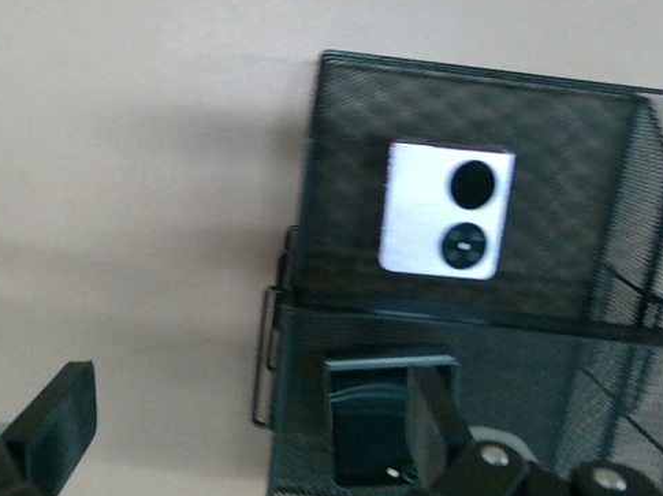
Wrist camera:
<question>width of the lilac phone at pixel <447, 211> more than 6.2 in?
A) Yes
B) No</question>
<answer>B</answer>
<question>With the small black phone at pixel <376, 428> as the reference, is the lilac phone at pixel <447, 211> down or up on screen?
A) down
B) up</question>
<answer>B</answer>
